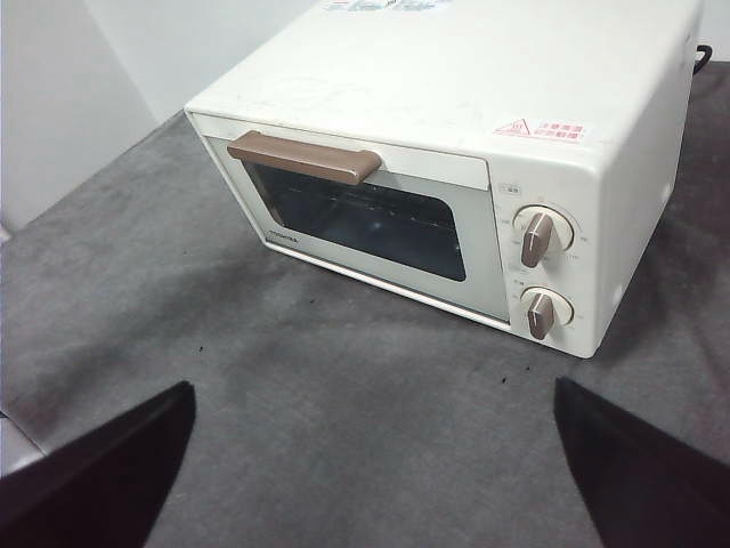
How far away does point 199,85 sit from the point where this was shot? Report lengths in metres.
1.110

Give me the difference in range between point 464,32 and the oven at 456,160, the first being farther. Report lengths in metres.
0.090

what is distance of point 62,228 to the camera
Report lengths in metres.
0.784

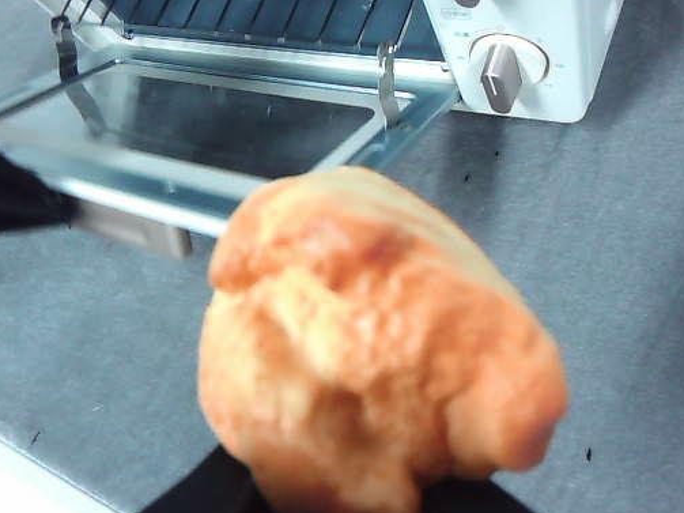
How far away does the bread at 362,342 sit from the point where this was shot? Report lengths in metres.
0.076

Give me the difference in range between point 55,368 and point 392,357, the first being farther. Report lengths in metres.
0.358

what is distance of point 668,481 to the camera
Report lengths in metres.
0.277

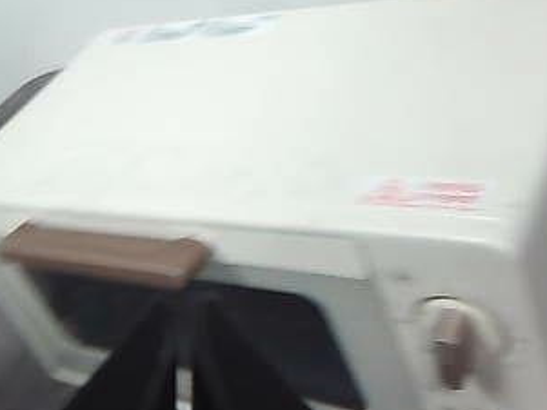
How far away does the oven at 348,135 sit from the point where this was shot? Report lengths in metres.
0.397

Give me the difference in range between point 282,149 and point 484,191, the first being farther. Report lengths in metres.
0.072

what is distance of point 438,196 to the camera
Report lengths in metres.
0.341

